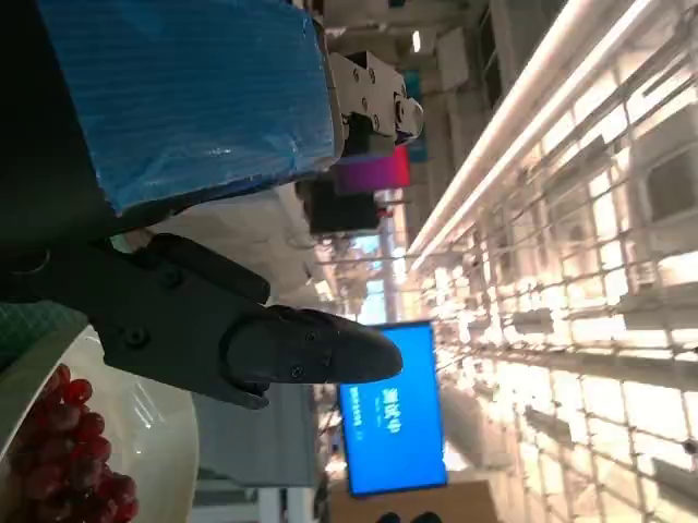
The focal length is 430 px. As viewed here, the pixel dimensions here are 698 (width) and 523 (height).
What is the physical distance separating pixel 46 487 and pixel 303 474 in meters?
0.850

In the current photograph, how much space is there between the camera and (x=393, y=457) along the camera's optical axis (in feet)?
4.286

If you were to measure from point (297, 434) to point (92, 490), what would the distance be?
81.4cm

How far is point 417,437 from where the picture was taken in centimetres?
131.4

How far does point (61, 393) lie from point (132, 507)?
84mm

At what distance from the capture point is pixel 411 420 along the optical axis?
131.8 centimetres

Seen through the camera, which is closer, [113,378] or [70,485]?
[70,485]

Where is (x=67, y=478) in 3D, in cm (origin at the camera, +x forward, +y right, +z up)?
(24.2, -16.0, -12.3)

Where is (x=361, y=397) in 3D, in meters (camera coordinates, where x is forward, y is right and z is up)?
(1.318, 0.044, -0.410)

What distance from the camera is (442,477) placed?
1310mm

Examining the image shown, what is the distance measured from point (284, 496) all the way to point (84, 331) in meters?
1.035

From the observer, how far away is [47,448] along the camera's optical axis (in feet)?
0.796

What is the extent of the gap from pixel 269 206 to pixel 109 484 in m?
1.728

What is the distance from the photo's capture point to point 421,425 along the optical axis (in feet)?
4.322

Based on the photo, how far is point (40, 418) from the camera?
9.64 inches

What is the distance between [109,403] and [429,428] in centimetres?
113.5

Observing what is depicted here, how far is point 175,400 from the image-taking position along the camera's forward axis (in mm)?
401

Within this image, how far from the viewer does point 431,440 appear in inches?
51.79

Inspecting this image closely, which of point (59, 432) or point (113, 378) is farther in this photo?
point (113, 378)

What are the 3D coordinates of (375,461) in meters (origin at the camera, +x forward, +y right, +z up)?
(1.302, 0.087, -0.603)
